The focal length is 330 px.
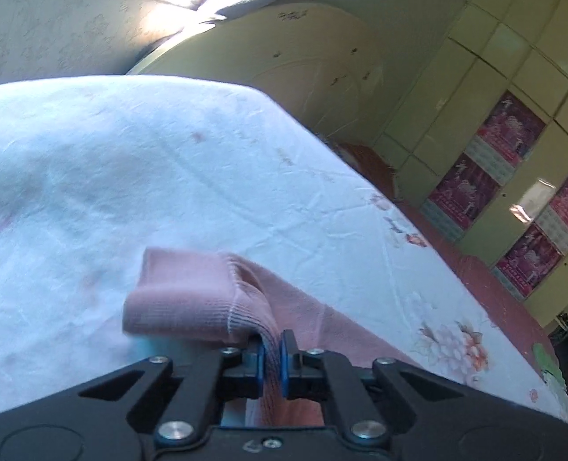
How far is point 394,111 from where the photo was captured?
7.614 ft

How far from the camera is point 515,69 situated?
172.6cm

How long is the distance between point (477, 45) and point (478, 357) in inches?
96.62

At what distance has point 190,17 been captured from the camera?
68.7cm

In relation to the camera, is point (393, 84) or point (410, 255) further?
point (393, 84)

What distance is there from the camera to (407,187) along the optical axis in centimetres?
240.6

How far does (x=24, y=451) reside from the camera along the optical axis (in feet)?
0.12

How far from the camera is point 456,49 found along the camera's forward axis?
75.72 inches

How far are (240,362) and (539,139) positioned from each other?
2.61 m

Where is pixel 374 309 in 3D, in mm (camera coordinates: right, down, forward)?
(88, 75, 301)

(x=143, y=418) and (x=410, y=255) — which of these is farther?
(x=410, y=255)

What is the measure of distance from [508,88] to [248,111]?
2.34m

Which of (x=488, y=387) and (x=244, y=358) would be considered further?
(x=488, y=387)

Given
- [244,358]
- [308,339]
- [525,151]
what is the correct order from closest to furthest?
[244,358] → [308,339] → [525,151]

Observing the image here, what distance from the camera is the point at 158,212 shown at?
235mm

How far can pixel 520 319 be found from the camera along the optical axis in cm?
141.8

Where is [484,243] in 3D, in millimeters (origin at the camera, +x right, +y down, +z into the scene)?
(1528, 66, 2160)

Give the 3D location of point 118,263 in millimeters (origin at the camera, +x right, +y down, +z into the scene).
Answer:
(-104, 19, 186)

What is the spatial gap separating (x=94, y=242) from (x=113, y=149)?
9.9 cm

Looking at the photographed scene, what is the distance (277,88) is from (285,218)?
875 millimetres

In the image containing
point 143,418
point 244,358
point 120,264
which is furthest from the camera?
point 120,264

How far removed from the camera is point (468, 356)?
33.2 centimetres

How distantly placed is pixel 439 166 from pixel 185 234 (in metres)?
2.42
